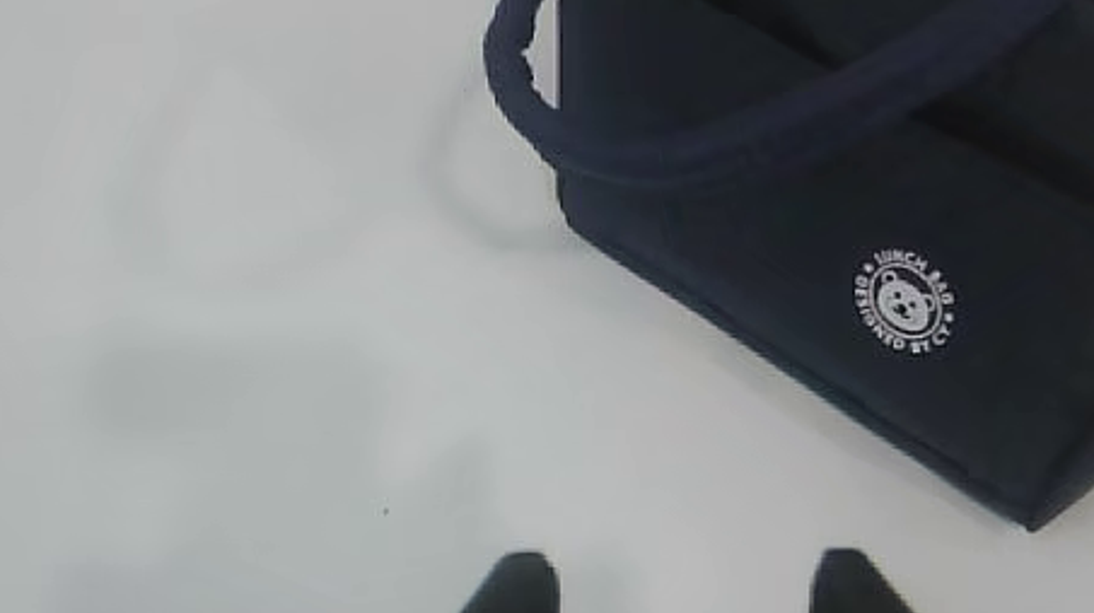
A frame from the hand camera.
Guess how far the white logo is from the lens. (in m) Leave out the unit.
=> 0.384
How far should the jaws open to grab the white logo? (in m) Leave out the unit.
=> 0.036
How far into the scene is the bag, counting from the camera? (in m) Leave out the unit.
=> 0.305
